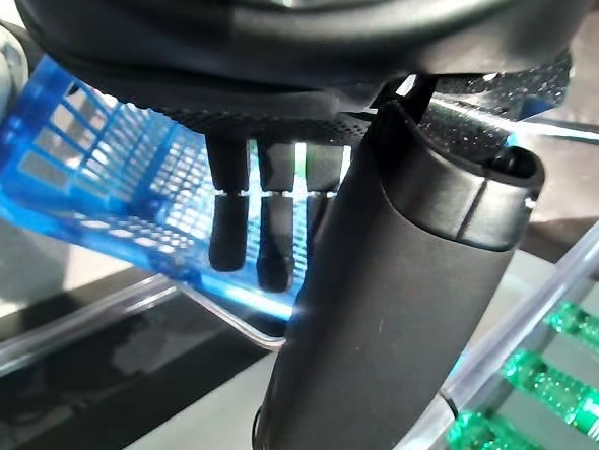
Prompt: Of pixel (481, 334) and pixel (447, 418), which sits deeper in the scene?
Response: Pixel (481, 334).

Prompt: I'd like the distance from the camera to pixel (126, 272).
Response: Approximately 25 in.

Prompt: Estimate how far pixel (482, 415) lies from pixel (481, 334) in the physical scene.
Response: Approximately 4 in.

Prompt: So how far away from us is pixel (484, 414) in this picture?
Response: Approximately 17 in.

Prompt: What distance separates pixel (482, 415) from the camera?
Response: Approximately 17 in.

